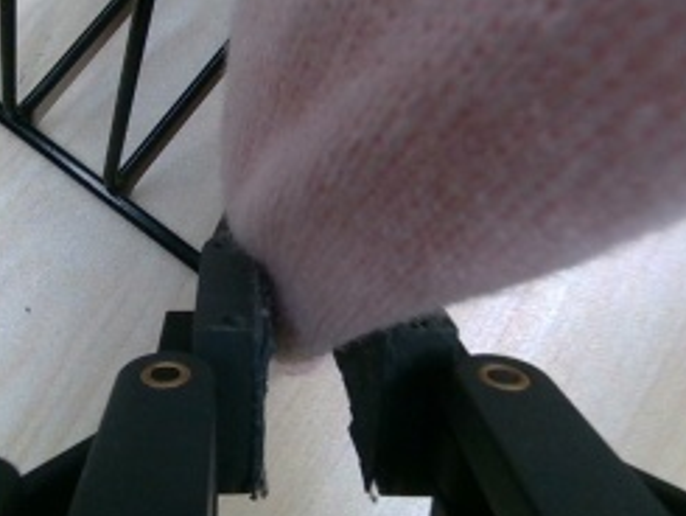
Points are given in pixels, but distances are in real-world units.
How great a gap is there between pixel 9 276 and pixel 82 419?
4.1 centimetres

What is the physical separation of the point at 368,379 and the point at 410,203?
3.2 centimetres

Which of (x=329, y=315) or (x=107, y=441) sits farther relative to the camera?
(x=329, y=315)

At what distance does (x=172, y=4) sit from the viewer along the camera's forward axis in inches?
6.44

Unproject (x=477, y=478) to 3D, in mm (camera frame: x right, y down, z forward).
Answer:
(14, 24, 69)

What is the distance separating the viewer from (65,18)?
0.16 meters

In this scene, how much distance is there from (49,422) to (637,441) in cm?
14.8

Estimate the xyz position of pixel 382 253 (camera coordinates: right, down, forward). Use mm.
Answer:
(4, -1, 73)

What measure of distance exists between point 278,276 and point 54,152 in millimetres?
93

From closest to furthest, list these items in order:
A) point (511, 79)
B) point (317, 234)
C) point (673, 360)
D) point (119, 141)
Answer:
point (511, 79) < point (317, 234) < point (119, 141) < point (673, 360)

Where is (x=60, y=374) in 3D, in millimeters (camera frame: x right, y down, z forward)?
(-71, 29, 144)

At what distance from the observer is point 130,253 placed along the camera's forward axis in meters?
0.15

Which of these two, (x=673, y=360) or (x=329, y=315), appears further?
(x=673, y=360)

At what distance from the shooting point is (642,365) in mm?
171

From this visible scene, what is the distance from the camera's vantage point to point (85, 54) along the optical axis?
0.16m

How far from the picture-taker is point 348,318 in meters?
0.08

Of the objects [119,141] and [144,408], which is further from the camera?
[119,141]

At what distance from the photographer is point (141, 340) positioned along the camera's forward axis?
0.15 metres

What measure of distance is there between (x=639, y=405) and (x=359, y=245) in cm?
12.6

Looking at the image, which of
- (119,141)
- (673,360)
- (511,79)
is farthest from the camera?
(673,360)

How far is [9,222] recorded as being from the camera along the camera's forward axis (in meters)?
0.15

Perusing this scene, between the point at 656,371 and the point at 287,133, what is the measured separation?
0.14m

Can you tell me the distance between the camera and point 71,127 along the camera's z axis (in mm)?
153
